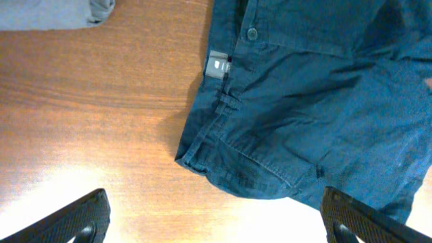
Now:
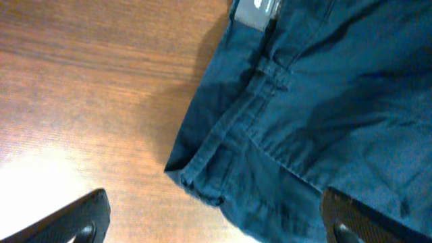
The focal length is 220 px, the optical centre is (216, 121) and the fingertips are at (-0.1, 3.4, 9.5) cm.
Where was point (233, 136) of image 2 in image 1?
[209, 138]
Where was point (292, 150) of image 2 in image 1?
[243, 142]
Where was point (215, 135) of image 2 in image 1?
[199, 137]
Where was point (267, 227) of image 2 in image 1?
[231, 183]
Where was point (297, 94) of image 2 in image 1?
[245, 111]
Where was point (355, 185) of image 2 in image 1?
[278, 159]
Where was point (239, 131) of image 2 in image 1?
[213, 135]
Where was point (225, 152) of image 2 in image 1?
[205, 146]
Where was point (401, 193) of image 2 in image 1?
[318, 164]
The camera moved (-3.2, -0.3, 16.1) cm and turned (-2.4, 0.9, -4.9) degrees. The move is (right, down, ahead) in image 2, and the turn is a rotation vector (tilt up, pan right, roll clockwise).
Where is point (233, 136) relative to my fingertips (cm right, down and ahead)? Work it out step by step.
In image 1: (209, 138)
Lens distortion: small, but the shift is too small to rely on once the turn is undone
Depth by eye ≈ 18.4 cm
Right of the camera = (x - centre x) * depth / focal length = (233 - 216) * 18.4 / 220 = 1.4 cm
Down from the camera = (y - centre y) * depth / focal length = (136 - 121) * 18.4 / 220 = 1.3 cm
Offset = (right, down, depth) - fingertips = (1.4, 1.3, 18.4) - (-0.1, 3.4, 9.5) = (1.5, -2.1, 8.9) cm
Between the fingers? no
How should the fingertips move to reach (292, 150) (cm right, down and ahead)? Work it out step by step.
In image 1: (243, 142)
Lens distortion: small
Without the rotation = (243, 142) rotated by (2.4, -0.9, 4.9) degrees = (238, 135)
Disparity in x = 238 - 292 = -54 px
Pixels from centre = 238 - 216 = 22 px
Depth = (focal length * move right - pixels from centre * move ahead) / disparity = (220 * (-3.2) - 22 * 16.1) / (-54) = (-704 - 354.2) / (-54) = -1058.2 / (-54) = 19.6 cm
Right of the camera = (x - centre x) * depth / focal length = (292 - 216) * 19.6 / 220 = 6.8 cm
Down from the camera = (y - centre y) * depth / focal length = (150 - 121) * 19.6 / 220 = 2.6 cm
Offset = (right, down, depth) - fingertips = (6.8, 2.6, 19.6) - (-0.1, 3.4, 9.5) = (6.9, -0.8, 10.1) cm
Between the fingers? no
